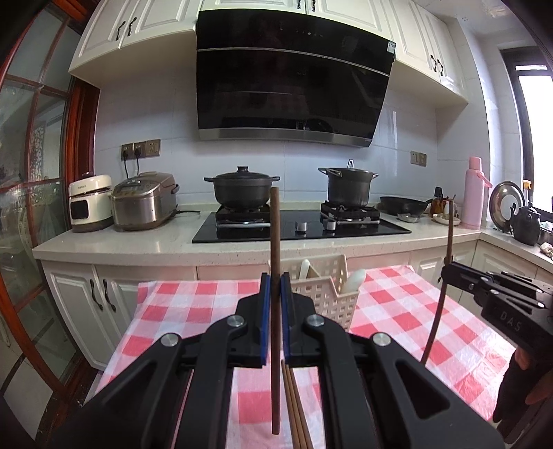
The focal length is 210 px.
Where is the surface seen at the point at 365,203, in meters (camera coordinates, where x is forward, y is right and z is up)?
(0.850, 0.381, 0.104)

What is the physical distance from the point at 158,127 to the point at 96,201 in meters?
0.520

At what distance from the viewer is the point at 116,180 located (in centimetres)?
96.0

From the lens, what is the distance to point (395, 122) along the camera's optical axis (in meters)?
1.130

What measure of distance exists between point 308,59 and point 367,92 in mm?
337

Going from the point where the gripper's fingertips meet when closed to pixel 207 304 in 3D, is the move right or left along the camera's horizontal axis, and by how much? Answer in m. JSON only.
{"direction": "left", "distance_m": 0.162}

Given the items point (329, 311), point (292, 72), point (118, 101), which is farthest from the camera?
point (118, 101)

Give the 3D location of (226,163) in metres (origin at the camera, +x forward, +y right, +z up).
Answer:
(1.054, -0.254, 0.334)

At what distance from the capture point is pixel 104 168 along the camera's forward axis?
0.924 m

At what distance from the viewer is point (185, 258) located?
531 millimetres

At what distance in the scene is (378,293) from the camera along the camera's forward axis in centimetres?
50.5

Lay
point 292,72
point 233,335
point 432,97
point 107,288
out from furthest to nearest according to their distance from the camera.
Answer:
point 432,97
point 292,72
point 107,288
point 233,335

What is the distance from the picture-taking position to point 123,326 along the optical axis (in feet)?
1.913

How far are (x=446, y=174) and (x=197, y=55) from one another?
170.8 cm

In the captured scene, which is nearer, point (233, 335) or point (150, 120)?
point (233, 335)

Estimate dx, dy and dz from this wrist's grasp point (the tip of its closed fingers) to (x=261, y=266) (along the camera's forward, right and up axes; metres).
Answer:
(0.452, -0.039, -0.073)

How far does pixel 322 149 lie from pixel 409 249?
72.3cm

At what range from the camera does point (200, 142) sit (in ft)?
3.283

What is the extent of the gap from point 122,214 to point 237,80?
2.354 ft

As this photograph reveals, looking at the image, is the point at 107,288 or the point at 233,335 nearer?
the point at 233,335

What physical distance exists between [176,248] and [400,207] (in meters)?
1.073

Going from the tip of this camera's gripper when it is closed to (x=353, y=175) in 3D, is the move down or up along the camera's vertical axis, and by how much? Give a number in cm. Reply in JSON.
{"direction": "up", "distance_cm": 24.1}

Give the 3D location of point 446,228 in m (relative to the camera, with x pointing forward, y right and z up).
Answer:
(0.797, 0.834, -0.004)

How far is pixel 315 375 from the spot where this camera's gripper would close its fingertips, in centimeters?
25.5

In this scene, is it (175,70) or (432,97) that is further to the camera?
(432,97)

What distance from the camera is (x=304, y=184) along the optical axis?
1.147 meters

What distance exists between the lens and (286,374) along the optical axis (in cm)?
27.9
